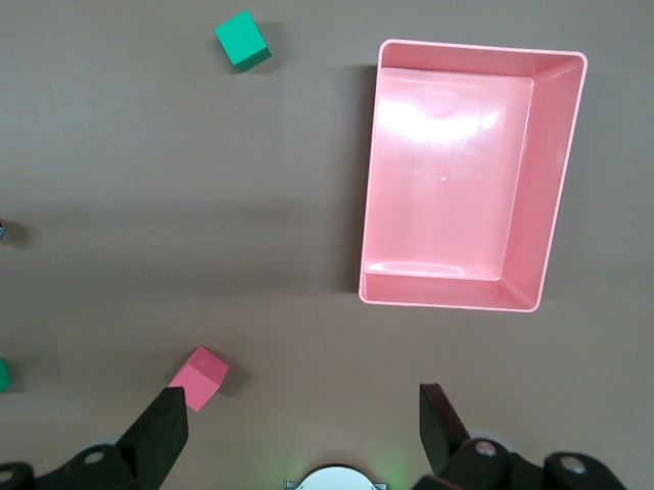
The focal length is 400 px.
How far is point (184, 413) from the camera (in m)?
0.148
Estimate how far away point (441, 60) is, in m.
0.501
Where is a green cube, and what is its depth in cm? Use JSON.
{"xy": [241, 40], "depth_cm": 48.8}
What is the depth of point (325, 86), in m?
0.548
